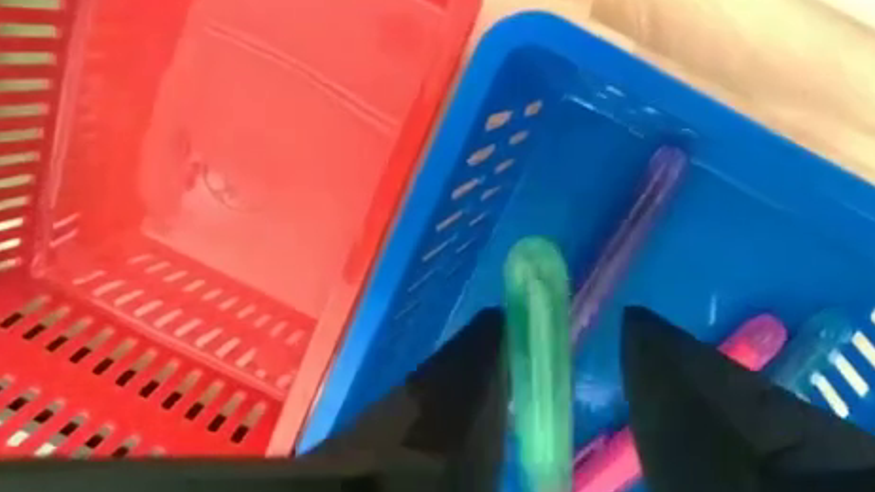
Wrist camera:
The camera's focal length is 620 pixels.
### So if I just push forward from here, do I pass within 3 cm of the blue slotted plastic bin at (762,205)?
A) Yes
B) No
B

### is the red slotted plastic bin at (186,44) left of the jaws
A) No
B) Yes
B

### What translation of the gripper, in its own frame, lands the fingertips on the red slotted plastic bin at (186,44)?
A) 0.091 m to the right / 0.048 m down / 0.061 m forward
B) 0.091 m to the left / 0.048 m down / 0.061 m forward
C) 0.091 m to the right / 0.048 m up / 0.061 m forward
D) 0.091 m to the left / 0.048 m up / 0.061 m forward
D

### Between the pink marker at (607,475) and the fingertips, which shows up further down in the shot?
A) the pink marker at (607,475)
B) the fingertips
A

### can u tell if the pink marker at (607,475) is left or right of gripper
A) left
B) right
B

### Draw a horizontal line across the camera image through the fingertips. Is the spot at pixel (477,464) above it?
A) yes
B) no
B

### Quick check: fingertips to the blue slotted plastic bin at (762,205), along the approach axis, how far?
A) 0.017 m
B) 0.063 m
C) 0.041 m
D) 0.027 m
C

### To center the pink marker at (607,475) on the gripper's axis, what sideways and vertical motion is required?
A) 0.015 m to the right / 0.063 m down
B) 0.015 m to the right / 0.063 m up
A

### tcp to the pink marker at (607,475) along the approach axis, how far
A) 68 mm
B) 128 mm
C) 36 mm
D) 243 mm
C

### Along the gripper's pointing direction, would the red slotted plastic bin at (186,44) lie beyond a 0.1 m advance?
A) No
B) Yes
A

